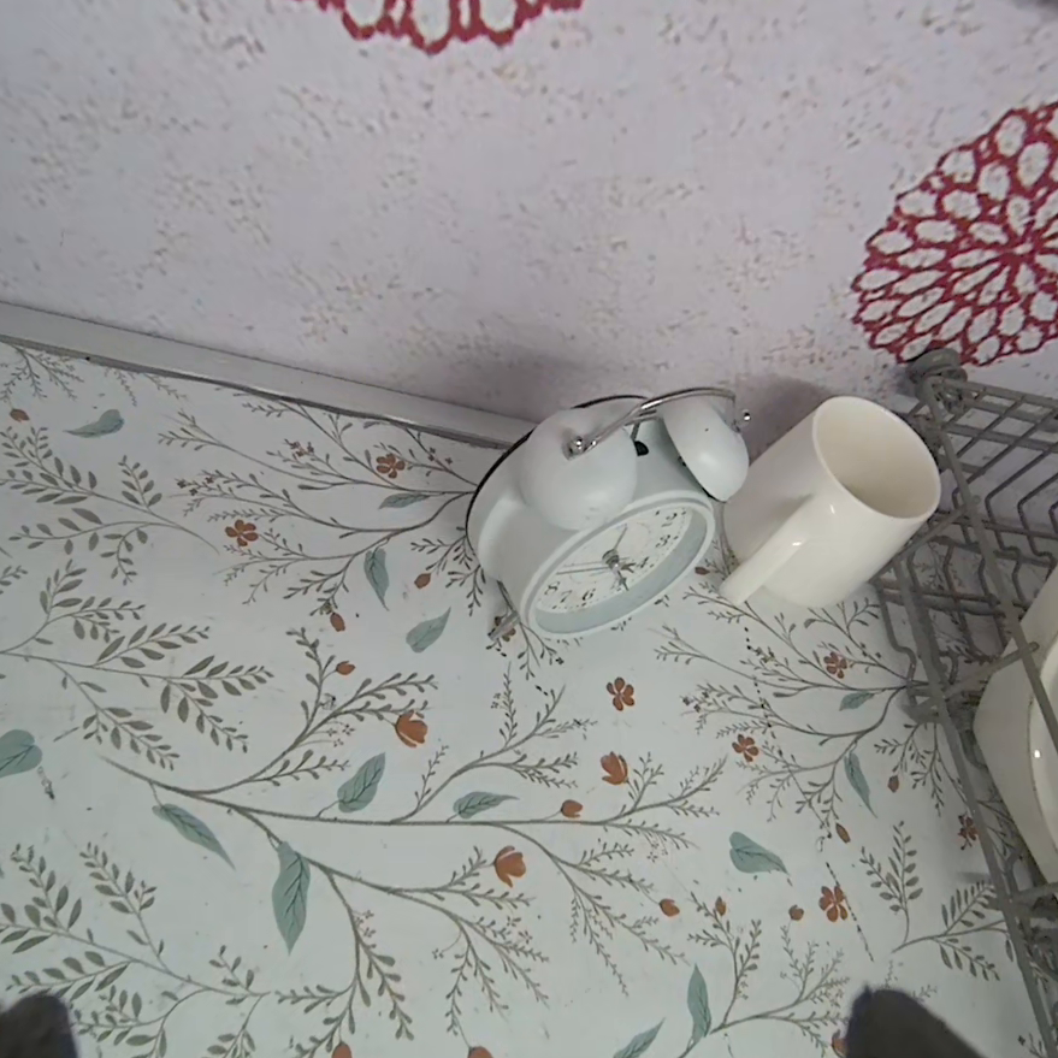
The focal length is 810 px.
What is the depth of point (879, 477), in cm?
44.7
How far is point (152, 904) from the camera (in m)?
0.316
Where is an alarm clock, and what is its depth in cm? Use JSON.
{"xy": [593, 510], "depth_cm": 30.9}
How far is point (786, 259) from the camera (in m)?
0.423
